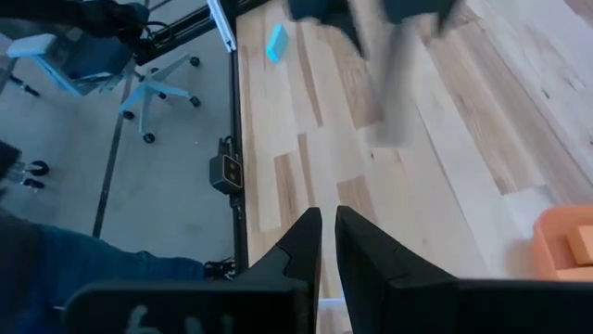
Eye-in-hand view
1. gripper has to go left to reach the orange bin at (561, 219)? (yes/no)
no
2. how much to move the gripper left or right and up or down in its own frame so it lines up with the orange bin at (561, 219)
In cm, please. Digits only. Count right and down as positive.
(22.3, 7.9)
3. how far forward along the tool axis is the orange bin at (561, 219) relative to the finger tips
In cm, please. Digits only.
13.8
